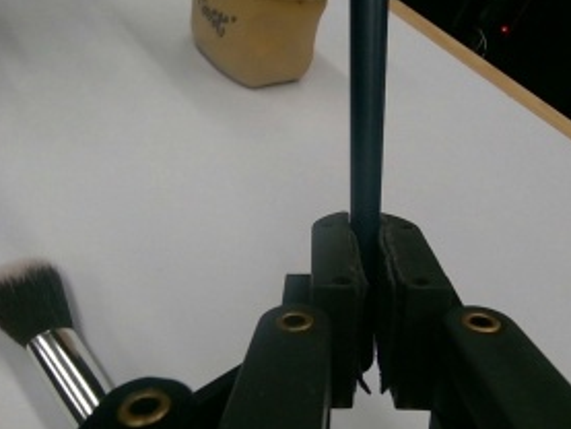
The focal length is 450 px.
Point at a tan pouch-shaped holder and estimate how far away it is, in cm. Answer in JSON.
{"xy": [254, 23], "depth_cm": 25.5}
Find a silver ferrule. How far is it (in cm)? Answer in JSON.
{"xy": [58, 351], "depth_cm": 13.2}
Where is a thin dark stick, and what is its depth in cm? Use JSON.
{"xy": [367, 168], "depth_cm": 8.3}
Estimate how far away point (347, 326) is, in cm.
6.8
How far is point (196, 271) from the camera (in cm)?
18.2
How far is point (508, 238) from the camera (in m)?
0.259
